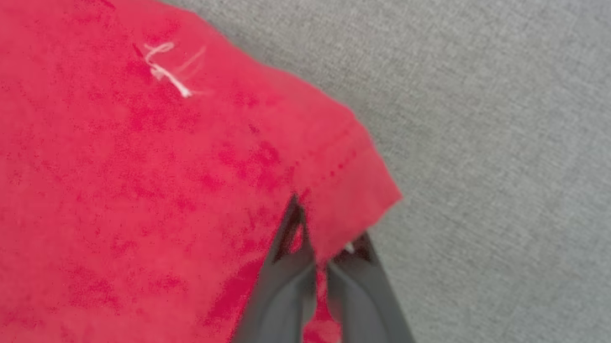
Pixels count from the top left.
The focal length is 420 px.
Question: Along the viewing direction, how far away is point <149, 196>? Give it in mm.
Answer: approximately 165 millimetres

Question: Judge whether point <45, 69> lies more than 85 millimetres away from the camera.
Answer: yes

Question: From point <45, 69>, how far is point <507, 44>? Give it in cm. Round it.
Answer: approximately 19 centimetres

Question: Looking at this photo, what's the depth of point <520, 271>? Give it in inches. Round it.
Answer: approximately 7 inches

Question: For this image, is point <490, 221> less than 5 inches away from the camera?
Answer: no

